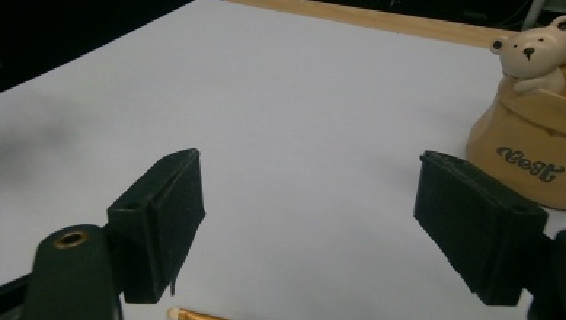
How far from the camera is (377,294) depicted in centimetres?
18.0

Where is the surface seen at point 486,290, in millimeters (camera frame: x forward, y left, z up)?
(72, -47, -30)

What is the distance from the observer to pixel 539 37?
0.158 metres

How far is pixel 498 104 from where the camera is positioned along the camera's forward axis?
0.629ft

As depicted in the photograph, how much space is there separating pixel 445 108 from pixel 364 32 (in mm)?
181

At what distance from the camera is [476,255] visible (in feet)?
0.241

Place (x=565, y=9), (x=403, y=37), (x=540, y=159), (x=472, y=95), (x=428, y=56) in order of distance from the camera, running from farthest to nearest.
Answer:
(x=565, y=9) > (x=403, y=37) > (x=428, y=56) > (x=472, y=95) > (x=540, y=159)

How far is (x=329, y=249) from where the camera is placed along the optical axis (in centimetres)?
20.5

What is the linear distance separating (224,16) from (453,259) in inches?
20.96

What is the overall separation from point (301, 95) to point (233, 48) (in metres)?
0.160

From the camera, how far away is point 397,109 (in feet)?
0.964

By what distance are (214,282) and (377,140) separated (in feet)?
0.562

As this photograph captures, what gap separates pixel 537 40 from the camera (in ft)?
0.516

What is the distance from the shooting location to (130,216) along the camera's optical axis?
0.216 ft

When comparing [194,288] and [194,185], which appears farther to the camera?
[194,288]

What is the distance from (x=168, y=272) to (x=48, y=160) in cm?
31.8

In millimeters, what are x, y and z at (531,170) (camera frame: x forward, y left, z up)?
(186, -148, -6)

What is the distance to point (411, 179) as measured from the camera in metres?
0.235

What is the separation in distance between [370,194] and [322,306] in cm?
8.8

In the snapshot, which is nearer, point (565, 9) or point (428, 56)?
point (428, 56)

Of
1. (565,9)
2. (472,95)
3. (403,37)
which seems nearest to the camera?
(472,95)

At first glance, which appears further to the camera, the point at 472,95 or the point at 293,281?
the point at 472,95

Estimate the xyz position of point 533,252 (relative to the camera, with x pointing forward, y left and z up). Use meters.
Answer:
(0.066, -0.053, -0.020)
